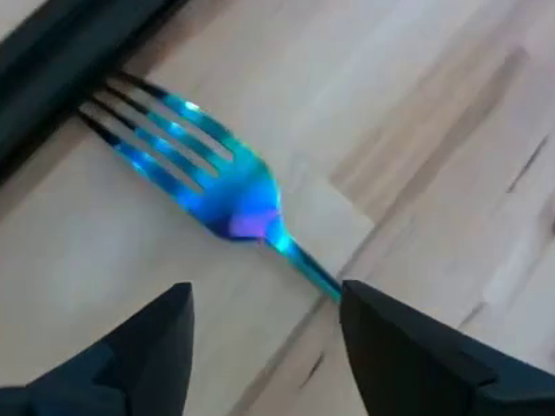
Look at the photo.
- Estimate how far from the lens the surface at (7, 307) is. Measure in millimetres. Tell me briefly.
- Depth: 103 millimetres.
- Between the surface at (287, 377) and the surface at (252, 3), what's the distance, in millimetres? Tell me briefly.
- Around 107 millimetres, point to point.
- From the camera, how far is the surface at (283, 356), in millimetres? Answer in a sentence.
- I'd estimate 121 millimetres.
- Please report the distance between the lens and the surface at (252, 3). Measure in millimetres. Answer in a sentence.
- Its depth is about 131 millimetres.
